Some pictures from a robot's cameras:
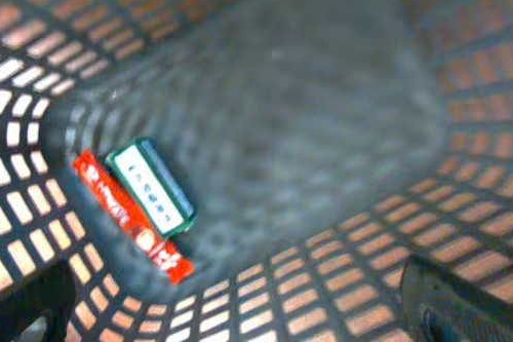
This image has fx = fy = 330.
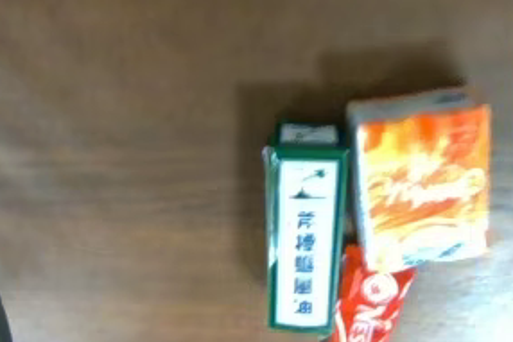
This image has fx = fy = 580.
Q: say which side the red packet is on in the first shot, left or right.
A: left
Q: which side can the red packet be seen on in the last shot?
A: right
